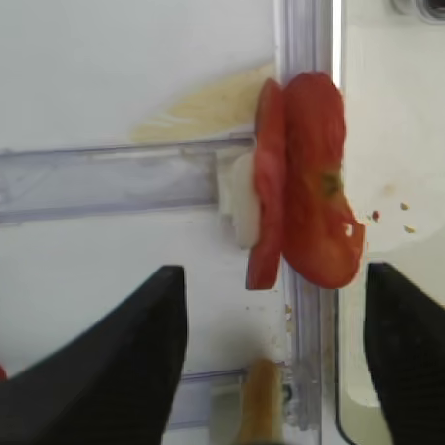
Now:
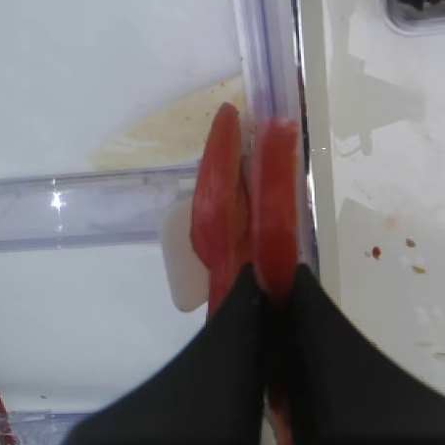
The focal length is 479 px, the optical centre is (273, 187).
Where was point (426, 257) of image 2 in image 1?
[416, 219]
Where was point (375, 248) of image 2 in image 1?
[375, 212]
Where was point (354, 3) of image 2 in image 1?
[369, 5]
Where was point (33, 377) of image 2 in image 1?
[48, 350]
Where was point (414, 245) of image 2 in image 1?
[406, 208]
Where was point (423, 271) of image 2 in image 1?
[413, 232]
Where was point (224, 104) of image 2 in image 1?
[268, 79]
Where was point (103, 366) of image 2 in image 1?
hidden
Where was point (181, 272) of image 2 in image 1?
[243, 216]
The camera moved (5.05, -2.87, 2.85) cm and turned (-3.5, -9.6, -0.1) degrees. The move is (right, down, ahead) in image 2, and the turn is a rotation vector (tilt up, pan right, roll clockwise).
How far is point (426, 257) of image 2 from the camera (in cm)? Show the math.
In image 1: (416, 219)
Lens distortion: small
Corrected for the turn = (416, 219) rotated by (3.5, 9.6, 0.1) degrees = (508, 191)
Shift in x = 508 - 426 = 82 px
Pixels from centre = 508 - 273 = 235 px
Depth = (focal length * move right - pixels from centre * move ahead) / shift = (479 * 5.05 - 235 * 2.85) / 82 = (2418.95 - 669.75) / 82 = 1749.2 / 82 = 21.3 cm
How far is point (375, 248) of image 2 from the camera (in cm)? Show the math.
In image 1: (375, 212)
Lens distortion: small
Corrected for the turn = (375, 212) rotated by (3.5, 9.6, 0.1) degrees = (463, 183)
Shift in x = 463 - 375 = 88 px
Pixels from centre = 463 - 273 = 190 px
Depth = (focal length * move right - pixels from centre * move ahead) / shift = (479 * 5.05 - 190 * 2.85) / 88 = (2418.95 - 541.5) / 88 = 1877.45 / 88 = 21.3 cm
